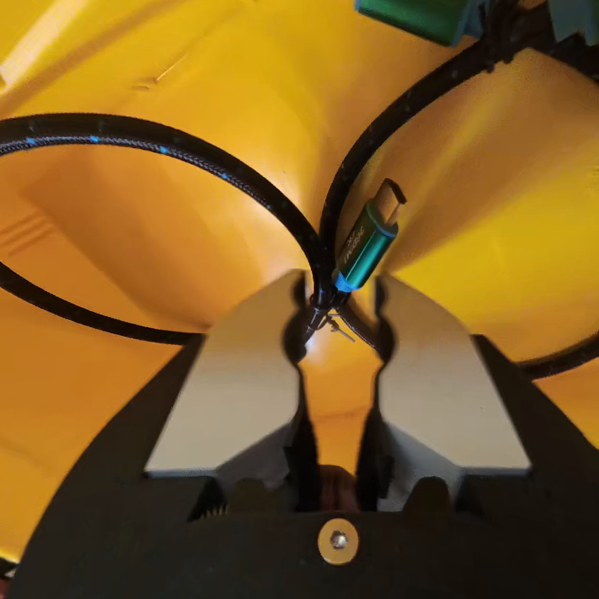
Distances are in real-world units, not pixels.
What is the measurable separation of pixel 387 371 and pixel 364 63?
8.9 cm

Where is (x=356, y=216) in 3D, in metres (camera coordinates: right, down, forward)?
(0.023, -0.031, 0.131)

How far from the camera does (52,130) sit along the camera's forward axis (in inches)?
3.33

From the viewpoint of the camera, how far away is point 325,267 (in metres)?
0.125

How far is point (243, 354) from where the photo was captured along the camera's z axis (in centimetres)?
9.0

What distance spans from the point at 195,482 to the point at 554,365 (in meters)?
0.153

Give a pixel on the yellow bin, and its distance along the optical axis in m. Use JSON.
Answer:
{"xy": [512, 254], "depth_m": 0.123}

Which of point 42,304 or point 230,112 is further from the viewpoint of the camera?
point 42,304

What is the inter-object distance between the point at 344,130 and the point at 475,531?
0.112 metres

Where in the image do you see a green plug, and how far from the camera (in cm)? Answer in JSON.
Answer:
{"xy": [365, 244], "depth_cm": 11.2}

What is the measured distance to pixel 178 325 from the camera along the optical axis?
19.7 centimetres

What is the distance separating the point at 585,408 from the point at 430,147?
5.04 inches

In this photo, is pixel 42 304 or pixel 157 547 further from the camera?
pixel 42 304

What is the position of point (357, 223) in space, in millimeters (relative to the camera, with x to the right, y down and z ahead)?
(20, -26, 116)

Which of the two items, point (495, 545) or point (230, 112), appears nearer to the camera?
point (495, 545)

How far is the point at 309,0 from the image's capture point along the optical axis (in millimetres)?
97

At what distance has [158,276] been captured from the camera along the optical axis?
17.8 cm

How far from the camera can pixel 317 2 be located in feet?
0.317

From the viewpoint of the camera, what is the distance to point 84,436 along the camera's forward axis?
0.160 m
